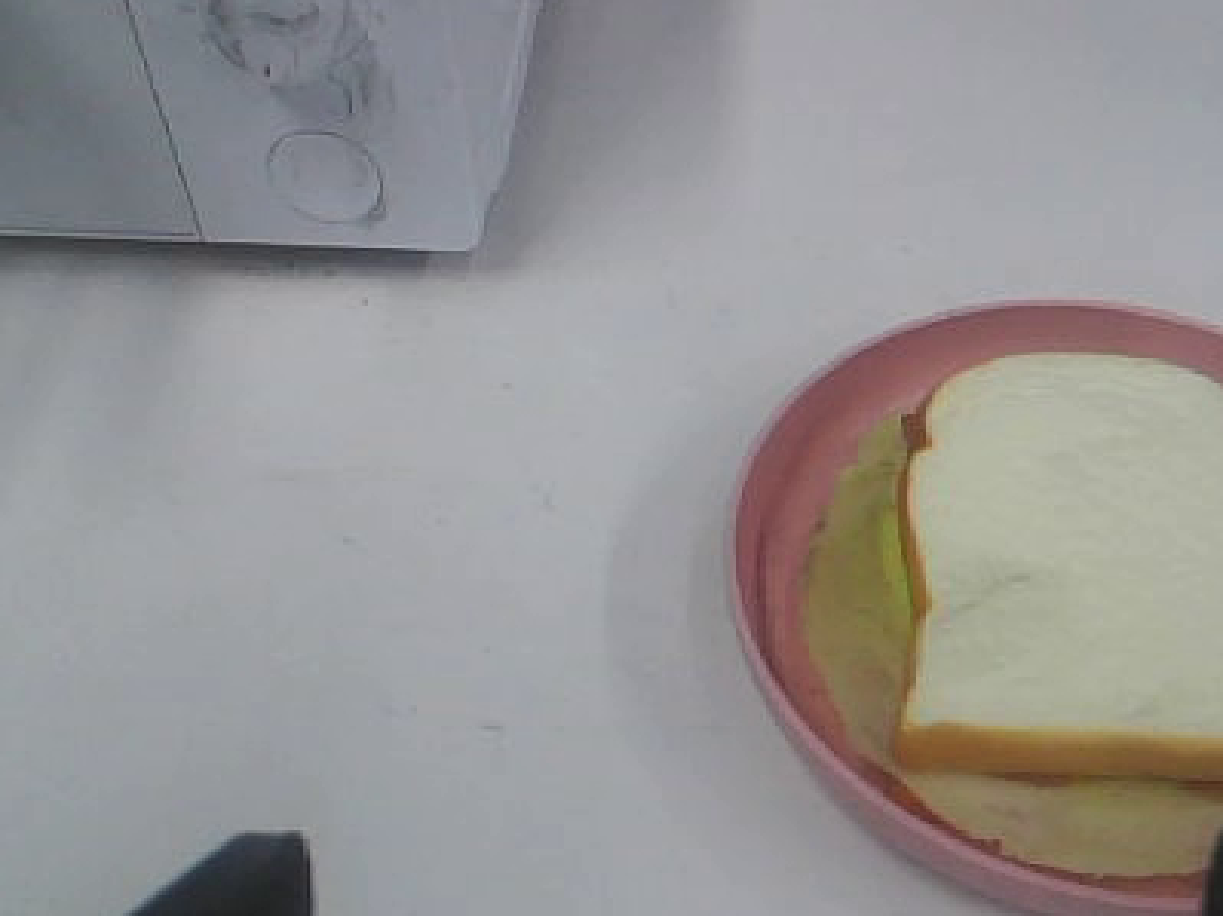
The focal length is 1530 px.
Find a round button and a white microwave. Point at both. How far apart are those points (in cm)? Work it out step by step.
Round button: at (320, 173), depth ≈ 49.3 cm
White microwave: at (157, 53), depth ≈ 46.1 cm
Offset in the image plane ≈ 4.7 cm
Depth offset = 49.3 - 46.1 = 3.2 cm
Total distance = sqrt(offset in the image plane^2 + depth offset^2) = sqrt(4.7^2 + 3.2^2) = 5.7 cm
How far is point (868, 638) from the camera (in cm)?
41.0
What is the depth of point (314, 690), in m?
0.427
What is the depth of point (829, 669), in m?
0.415
